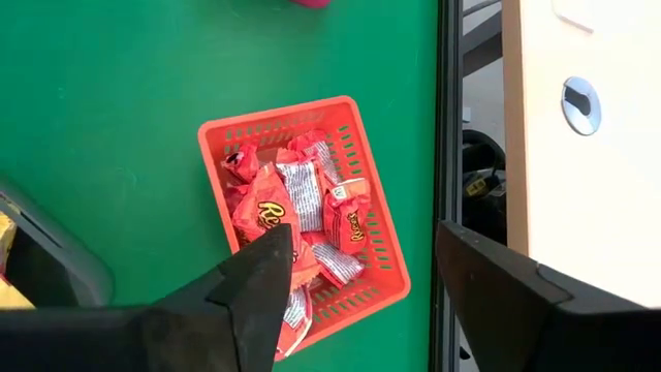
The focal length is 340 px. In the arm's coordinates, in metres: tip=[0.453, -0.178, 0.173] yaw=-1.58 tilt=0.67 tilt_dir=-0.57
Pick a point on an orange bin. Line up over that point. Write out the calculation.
Orange bin: pixel (377, 233)
Where the gripper would land: (258, 246)
Gap right in the picture: about 0.082 m
Gap up in the picture: about 0.011 m
Picture right, in the arm's axes = (cos(yaw), sin(yaw)) = (cos(-1.58), sin(-1.58)) = (-0.009, -1.000)
Picture up, in the arm's axes = (-sin(yaw), cos(yaw)) = (1.000, -0.009)
Move = gap right * picture right + gap up * picture up = 0.082 * (-0.009, -1.000) + 0.011 * (1.000, -0.009) = (0.010, -0.082) m
Target = tip + move = (0.453, -0.178) + (0.010, -0.082) = (0.463, -0.260) m
Distance to move = sqrt(0.010^2 + (-0.082)^2) = 0.083 m
Already lined up (within 0.02 m)? 0.083 >= 0.02, so no
